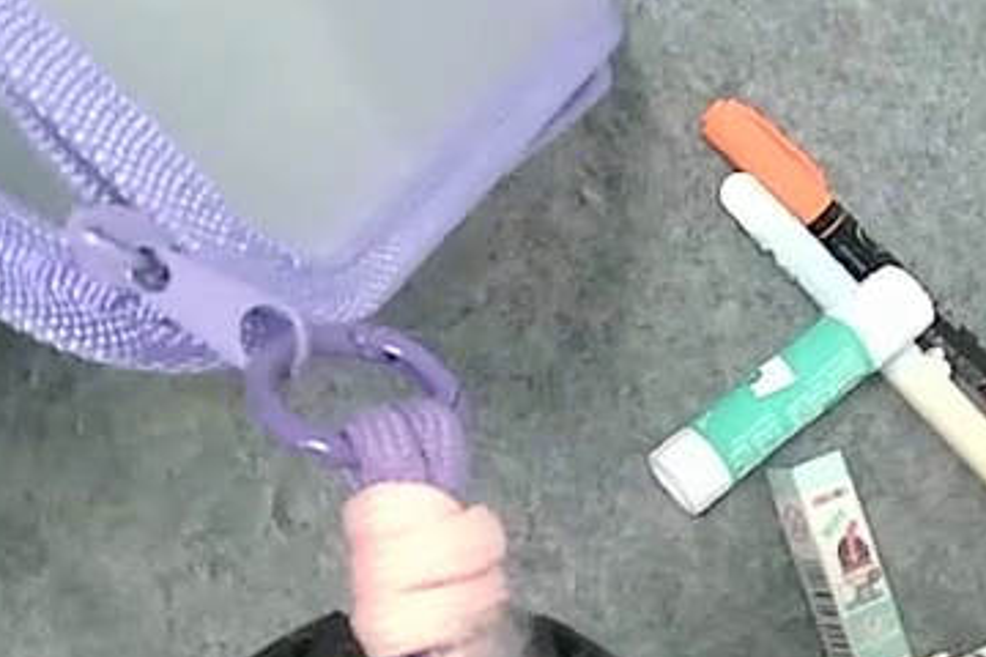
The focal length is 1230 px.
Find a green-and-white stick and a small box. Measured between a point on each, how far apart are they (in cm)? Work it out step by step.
Green-and-white stick: at (790, 387), depth ≈ 30.9 cm
Small box: at (836, 565), depth ≈ 31.8 cm
Gap across the image ≈ 4.7 cm
Depth gap = 31.8 - 30.9 = 0.9 cm
Straight-line distance = sqrt(gap across the image^2 + depth gap^2) = sqrt(4.7^2 + 0.9^2) = 4.8 cm
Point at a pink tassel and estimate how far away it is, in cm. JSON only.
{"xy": [428, 625], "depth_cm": 12.3}
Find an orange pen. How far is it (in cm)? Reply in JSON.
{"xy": [853, 239], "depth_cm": 33.1}
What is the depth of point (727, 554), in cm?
32.5
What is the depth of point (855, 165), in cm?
34.7
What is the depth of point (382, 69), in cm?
31.6
